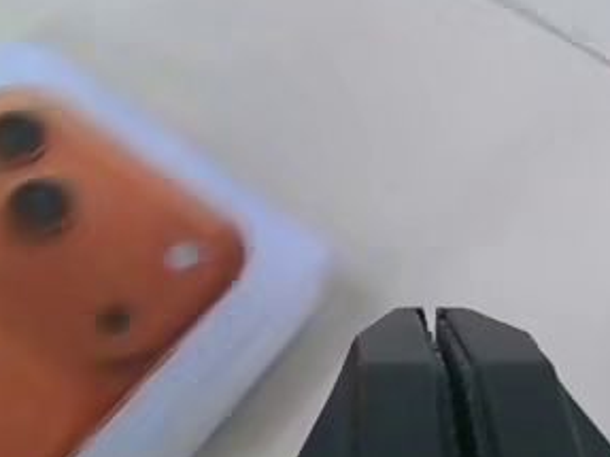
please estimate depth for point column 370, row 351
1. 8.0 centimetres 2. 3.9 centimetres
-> 1.
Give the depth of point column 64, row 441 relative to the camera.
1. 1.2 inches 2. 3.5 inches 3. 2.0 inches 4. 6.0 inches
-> 4.
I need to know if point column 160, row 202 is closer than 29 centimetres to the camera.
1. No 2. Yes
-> 2.
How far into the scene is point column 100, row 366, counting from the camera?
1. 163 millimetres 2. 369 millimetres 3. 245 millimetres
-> 1.
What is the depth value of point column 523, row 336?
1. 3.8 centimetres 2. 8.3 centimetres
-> 2.
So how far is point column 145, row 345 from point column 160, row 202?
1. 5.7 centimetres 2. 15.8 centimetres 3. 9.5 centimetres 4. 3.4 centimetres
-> 4.
